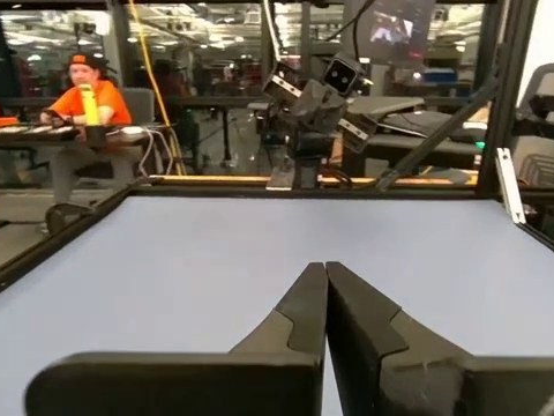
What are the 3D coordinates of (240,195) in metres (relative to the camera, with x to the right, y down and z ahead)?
(-0.075, -0.025, 0.776)

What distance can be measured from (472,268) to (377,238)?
14.4 cm

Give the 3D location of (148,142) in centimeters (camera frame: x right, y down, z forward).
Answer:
(-73.9, -37.4, 217.0)

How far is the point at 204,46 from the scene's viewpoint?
3.444 m

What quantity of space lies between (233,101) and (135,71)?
91.9cm

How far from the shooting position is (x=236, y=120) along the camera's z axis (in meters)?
3.539

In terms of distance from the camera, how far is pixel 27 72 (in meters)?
3.369

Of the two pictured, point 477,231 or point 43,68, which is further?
point 43,68

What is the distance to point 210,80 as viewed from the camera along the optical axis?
349.0 centimetres

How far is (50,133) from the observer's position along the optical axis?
1.913 m

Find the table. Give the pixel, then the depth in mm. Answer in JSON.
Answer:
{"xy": [290, 237], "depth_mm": 594}

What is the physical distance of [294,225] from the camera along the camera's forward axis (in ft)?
2.086

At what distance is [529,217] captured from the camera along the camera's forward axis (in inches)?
29.81

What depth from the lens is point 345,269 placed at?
0.325ft

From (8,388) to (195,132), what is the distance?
3.390 metres

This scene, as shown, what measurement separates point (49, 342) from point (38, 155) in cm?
368.7

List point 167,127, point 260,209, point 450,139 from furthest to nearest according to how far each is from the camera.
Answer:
1. point 167,127
2. point 450,139
3. point 260,209

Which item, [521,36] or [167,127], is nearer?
[521,36]
